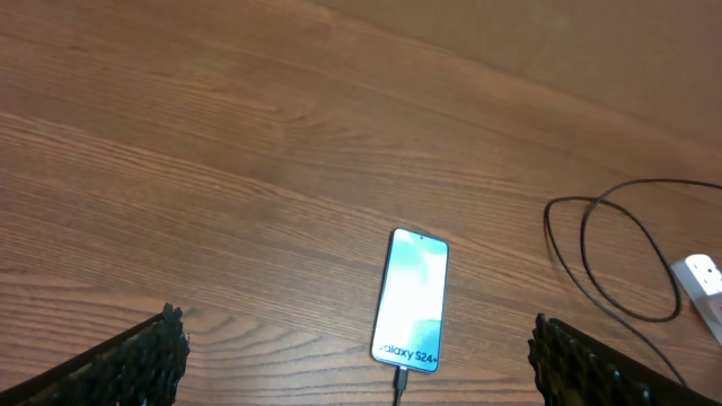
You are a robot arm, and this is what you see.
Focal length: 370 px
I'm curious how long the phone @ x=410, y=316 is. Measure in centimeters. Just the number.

15.5

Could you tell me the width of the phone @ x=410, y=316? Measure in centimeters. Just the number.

7.4

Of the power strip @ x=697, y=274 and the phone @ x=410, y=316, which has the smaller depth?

phone

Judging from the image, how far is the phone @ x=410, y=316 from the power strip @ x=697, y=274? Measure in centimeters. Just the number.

45.8

